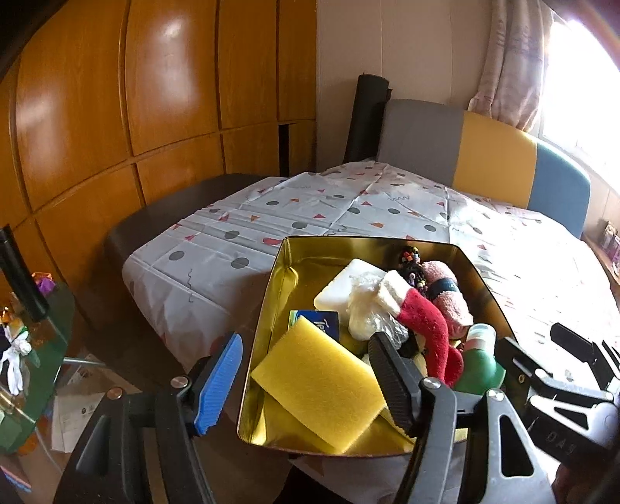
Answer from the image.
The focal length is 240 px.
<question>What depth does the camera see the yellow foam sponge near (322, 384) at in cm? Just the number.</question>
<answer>16.8</answer>
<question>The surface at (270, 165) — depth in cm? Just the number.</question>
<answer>114.7</answer>
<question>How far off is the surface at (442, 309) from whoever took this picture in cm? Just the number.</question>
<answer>24.5</answer>
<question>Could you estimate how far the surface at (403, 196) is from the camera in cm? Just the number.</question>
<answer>59.5</answer>
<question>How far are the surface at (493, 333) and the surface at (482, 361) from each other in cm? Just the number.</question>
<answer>4.4</answer>
